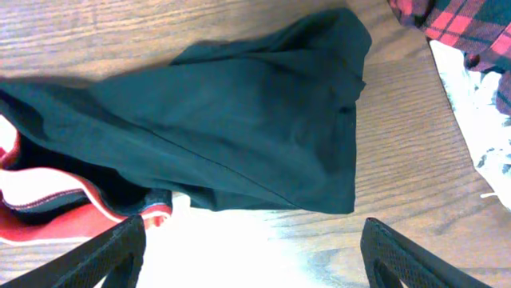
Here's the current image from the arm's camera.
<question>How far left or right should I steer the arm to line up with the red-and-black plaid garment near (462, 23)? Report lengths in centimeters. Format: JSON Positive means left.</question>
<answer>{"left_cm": -17.5}</answer>
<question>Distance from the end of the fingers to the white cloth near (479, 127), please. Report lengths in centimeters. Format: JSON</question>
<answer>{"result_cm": 26.4}</answer>
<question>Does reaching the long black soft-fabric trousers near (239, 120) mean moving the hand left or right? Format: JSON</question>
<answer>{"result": "left"}</answer>
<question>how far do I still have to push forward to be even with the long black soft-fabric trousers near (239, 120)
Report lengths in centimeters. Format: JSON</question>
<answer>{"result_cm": 14.6}</answer>
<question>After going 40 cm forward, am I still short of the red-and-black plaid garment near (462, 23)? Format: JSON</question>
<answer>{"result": false}</answer>
